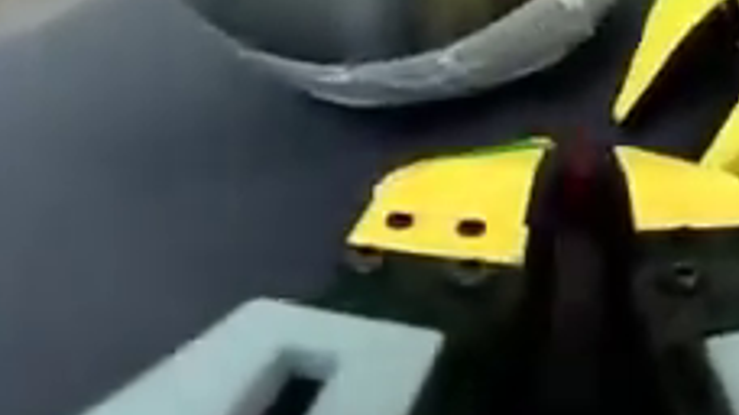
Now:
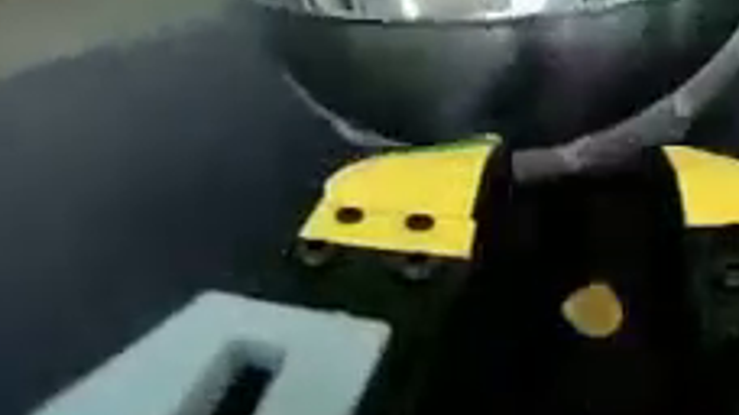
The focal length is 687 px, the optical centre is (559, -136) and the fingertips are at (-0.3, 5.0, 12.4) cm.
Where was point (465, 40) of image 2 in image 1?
out of view
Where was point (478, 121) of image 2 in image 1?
[384, 32]
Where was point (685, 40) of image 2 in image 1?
out of view
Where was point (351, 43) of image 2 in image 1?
out of view
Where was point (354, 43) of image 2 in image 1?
out of view
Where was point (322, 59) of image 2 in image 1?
out of view
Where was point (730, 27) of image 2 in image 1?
out of view
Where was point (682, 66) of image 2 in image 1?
out of view
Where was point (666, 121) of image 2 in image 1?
[554, 17]
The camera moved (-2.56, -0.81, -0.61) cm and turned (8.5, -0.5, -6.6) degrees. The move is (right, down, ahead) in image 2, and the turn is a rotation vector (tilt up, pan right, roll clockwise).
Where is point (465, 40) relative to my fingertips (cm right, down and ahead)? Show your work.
Match in image 1: out of view, so can't triangulate
Depth: about 16.5 cm
Right of the camera: about -2.3 cm
Down from the camera: about 4.4 cm
Offset = (right, down, depth) - fingertips = (-2.3, 4.4, 16.5) - (-0.3, 5.0, 12.4) = (-2.0, -0.6, 4.1) cm
Would the fingertips close on that exact spot? no
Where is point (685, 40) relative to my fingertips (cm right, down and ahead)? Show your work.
Match in image 1: out of view, so can't triangulate
Depth: about 17.9 cm
Right of the camera: about 3.4 cm
Down from the camera: about 4.8 cm
Offset = (right, down, depth) - fingertips = (3.4, 4.8, 17.9) - (-0.3, 5.0, 12.4) = (3.7, -0.2, 5.5) cm
Would the fingertips close on that exact spot? no
